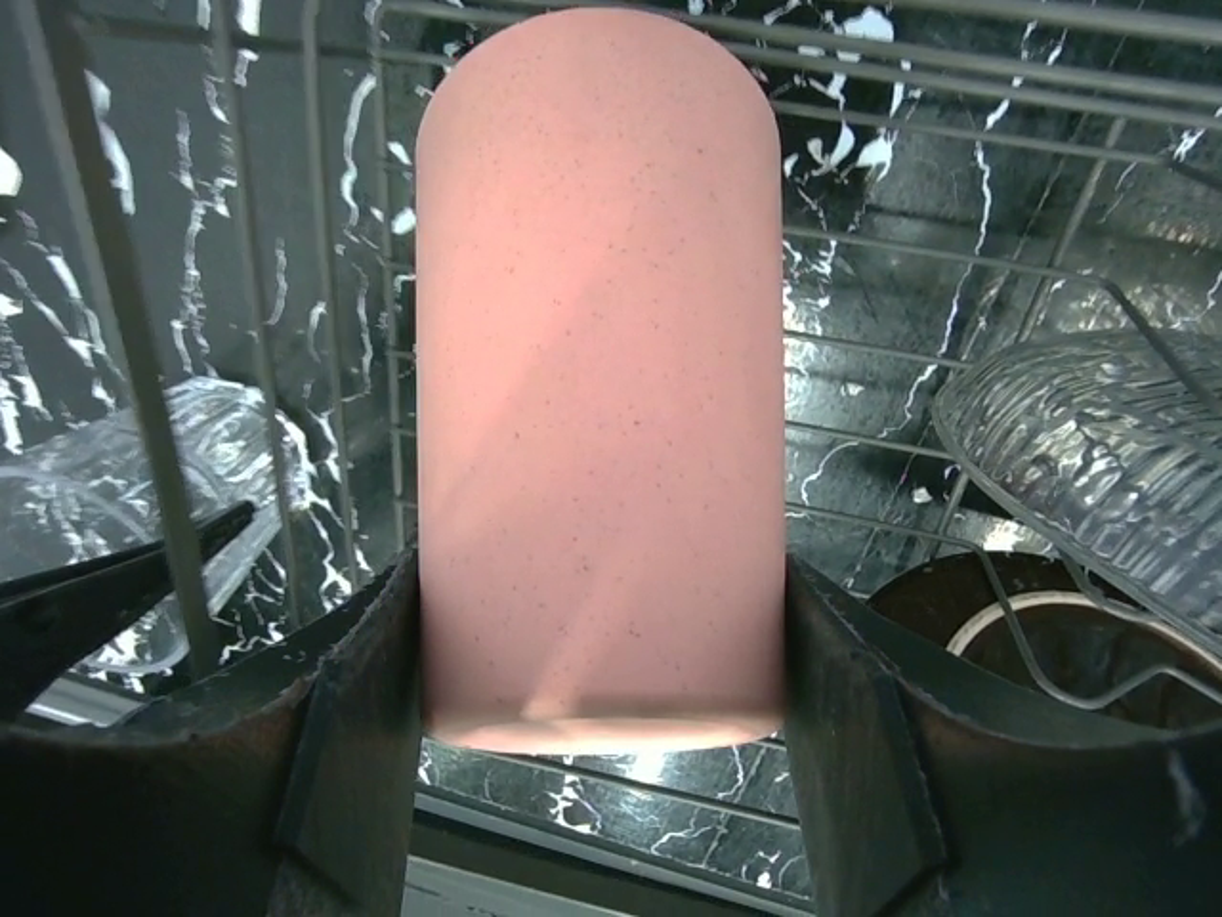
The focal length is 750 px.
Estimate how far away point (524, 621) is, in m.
0.11
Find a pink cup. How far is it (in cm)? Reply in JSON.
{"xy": [600, 153], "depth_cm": 11.2}
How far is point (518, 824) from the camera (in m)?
0.42
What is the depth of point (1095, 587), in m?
0.23
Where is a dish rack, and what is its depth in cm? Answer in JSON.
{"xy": [1033, 268], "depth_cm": 21.9}
